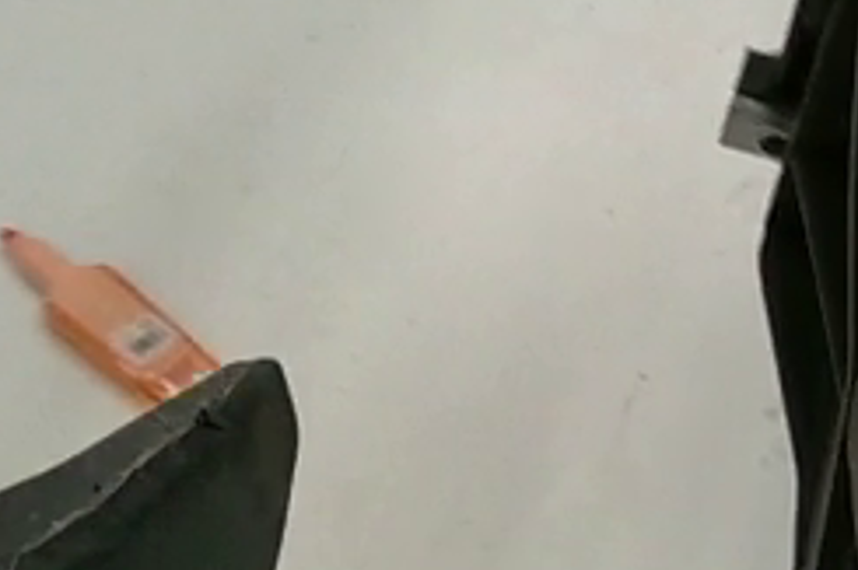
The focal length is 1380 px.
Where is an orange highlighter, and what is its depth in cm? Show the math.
Position in the image: (106, 319)
Endpoints: (69, 345), (127, 279)
Size in pixels = √((127 − 69)² + (345 − 279)²) = 88 px
Actual size ≈ 2.8 cm
Distance = focal length × actual size ÷ size in pixels = 1380 × 2.8 ÷ 88 = 43.9 cm
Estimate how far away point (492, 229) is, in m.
0.513
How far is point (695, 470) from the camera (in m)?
0.469
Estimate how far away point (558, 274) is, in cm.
50.7
